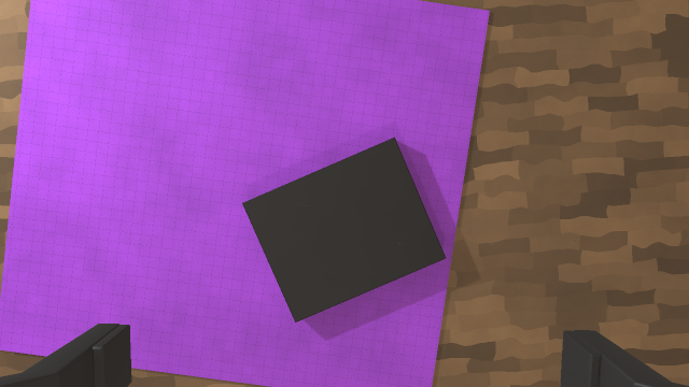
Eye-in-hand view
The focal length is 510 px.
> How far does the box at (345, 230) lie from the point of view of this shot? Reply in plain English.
It's 38.7 centimeters away.
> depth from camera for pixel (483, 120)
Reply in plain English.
Close to 40.6 centimeters.
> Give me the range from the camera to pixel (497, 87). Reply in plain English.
Estimated at 40.4 centimeters.
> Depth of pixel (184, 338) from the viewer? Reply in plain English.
It's 41.2 centimeters away.
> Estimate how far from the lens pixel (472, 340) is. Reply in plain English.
41.6 centimeters or so.
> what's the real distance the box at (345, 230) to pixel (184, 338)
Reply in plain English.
About 16.0 centimeters.
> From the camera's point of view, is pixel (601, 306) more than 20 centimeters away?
yes
